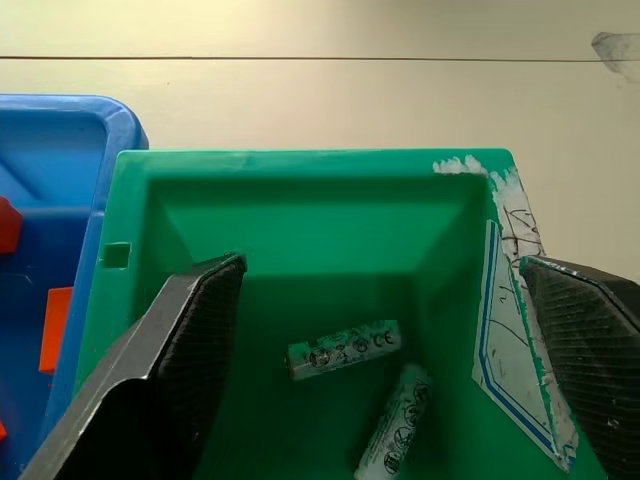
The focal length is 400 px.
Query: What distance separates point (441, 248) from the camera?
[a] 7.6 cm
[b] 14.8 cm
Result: b
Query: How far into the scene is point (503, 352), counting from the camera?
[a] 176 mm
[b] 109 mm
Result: b
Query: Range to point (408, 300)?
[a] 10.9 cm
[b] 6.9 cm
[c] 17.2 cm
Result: c
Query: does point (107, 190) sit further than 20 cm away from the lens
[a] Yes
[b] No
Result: b
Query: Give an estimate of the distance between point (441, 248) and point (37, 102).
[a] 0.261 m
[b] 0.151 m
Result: b
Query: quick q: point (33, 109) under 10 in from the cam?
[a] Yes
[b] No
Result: a
